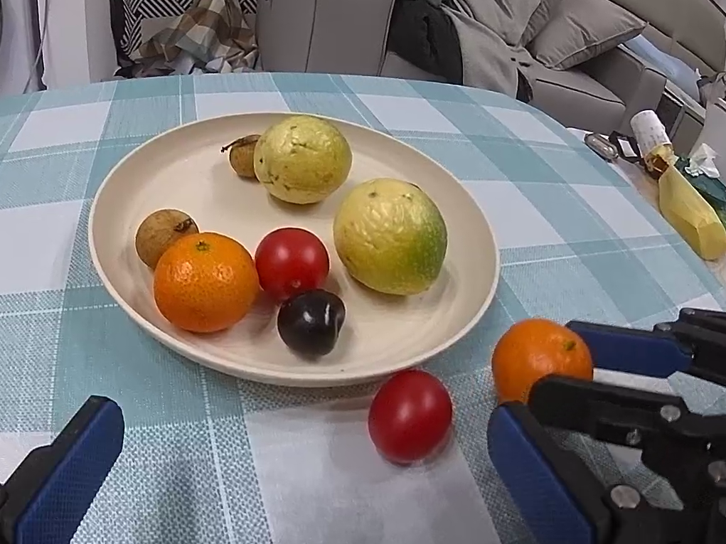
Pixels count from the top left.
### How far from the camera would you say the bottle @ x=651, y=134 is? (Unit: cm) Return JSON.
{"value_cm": 56.3}

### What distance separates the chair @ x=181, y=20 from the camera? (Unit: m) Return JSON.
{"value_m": 1.247}

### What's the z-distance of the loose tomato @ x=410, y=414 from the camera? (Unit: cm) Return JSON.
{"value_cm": 13.2}

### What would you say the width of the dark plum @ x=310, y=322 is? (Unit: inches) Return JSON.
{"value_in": 0.9}

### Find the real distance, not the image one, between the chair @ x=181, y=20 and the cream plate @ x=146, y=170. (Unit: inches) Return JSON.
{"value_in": 52.5}

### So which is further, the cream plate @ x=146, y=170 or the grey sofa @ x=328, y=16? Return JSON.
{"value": "grey sofa"}

